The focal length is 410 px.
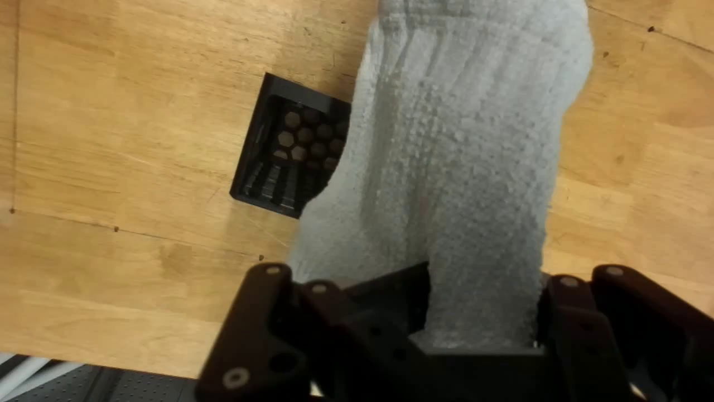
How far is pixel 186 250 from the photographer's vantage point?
39.3 centimetres

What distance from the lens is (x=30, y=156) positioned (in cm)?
35.4

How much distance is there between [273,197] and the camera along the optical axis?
0.26m

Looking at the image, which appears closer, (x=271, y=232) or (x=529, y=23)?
(x=529, y=23)

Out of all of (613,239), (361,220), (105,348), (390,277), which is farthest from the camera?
(613,239)

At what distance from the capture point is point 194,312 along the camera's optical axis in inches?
16.21

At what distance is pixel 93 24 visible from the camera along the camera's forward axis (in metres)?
0.33

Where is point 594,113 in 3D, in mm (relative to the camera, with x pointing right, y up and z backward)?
(232, 88, -403)

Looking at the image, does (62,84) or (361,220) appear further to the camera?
(62,84)

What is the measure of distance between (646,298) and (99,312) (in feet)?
1.47

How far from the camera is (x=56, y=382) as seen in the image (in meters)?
0.99

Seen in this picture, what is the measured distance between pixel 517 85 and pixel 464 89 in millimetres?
17

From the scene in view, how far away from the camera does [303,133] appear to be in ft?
0.85

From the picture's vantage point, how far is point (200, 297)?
408mm

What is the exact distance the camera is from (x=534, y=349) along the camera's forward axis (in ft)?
0.29

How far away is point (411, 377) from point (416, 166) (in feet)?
0.26

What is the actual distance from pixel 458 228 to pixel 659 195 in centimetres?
42.5

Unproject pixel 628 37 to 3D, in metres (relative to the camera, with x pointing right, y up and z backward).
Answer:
(0.254, 0.156, -0.385)

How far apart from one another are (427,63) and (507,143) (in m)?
0.04

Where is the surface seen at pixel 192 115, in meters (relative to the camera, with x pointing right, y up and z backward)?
(-0.146, 0.077, -0.360)

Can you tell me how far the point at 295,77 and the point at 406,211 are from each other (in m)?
0.25

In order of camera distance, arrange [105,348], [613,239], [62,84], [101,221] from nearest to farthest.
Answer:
[62,84] < [101,221] < [105,348] < [613,239]

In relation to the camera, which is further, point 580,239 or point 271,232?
point 580,239
